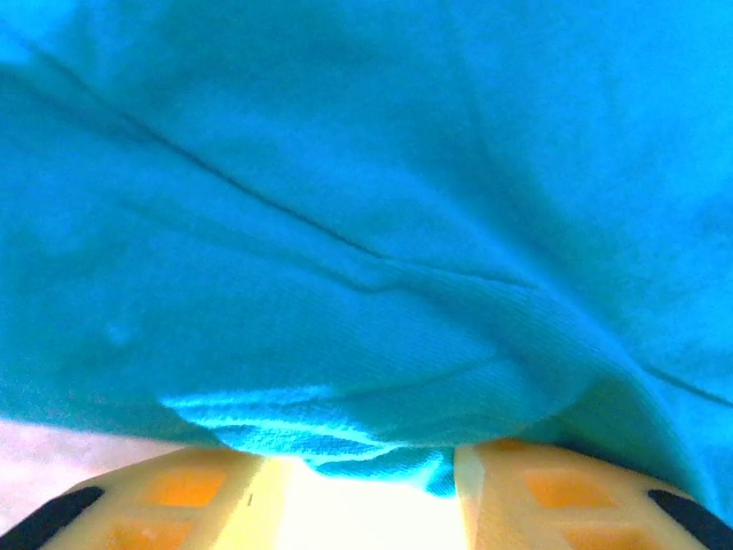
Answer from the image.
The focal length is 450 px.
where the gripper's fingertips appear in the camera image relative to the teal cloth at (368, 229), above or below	below
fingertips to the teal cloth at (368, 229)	45 mm
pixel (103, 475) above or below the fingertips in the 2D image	below
